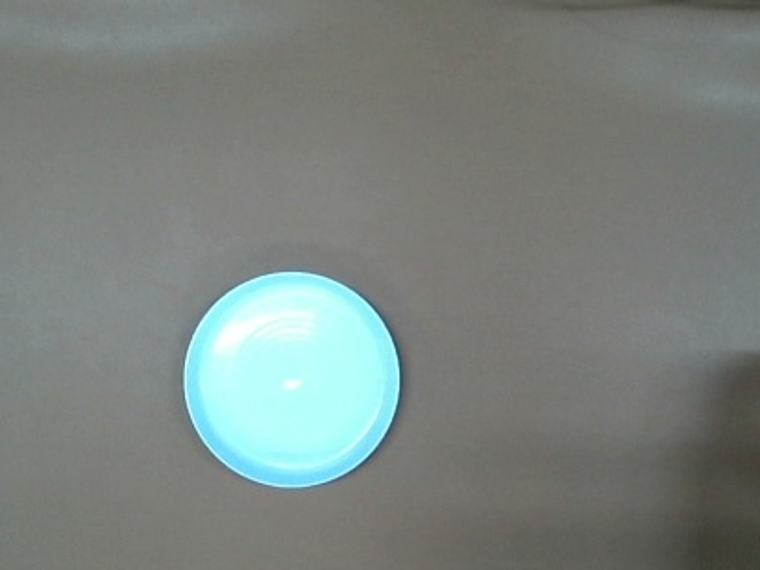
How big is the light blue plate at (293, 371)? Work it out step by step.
Actual span ≈ 18.6 cm
Edge pixels: (292, 272), (292, 487)
Span in pixels = 487 - 272 = 215 px
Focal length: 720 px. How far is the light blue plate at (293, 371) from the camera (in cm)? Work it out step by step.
Depth = focal length × actual span / span in pixels = 720 × 18.6 / 215 = 62.3 cm
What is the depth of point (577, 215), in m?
0.636
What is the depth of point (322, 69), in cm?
63.0
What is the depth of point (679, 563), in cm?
64.5
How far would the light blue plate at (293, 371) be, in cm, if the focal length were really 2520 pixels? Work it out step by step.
Depth = focal length × actual span / span in pixels = 2520 × 18.6 / 215 = 218.0 cm
